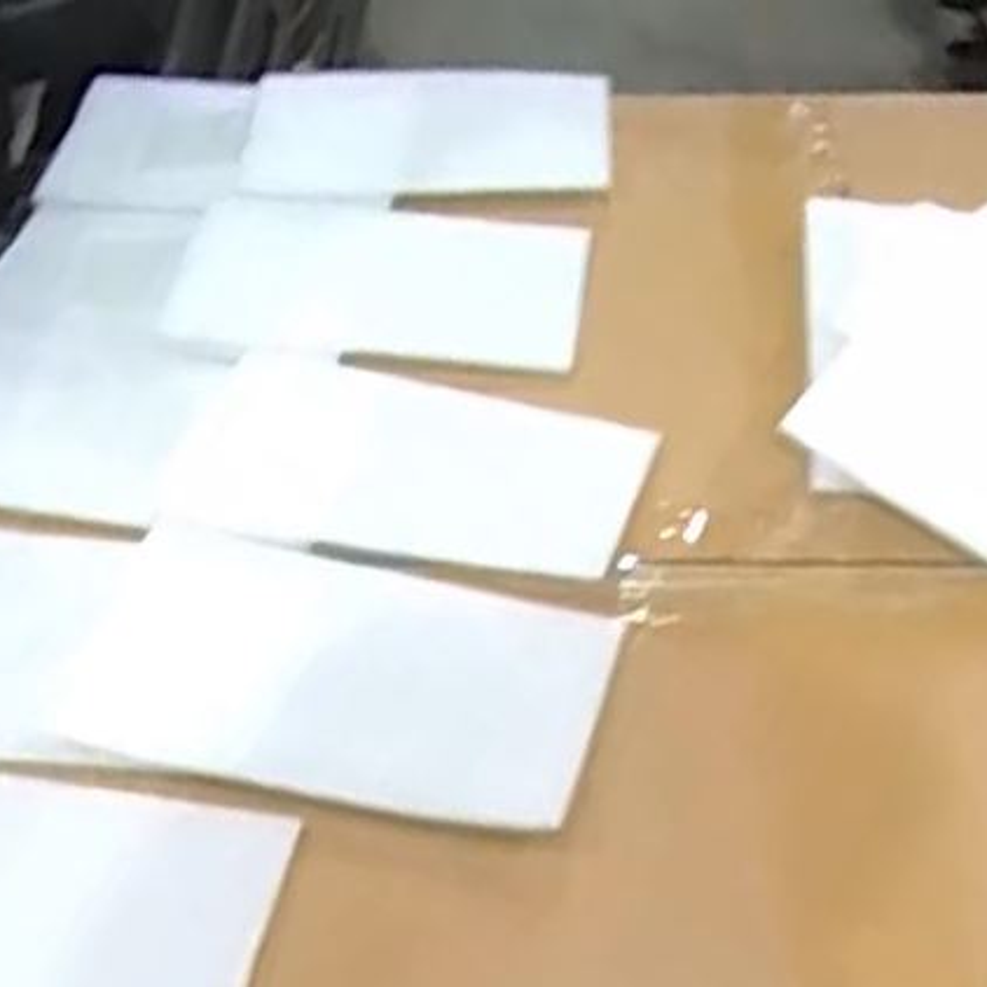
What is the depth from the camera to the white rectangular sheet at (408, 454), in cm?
48.7
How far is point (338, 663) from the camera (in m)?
0.424
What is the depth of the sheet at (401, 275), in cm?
56.7
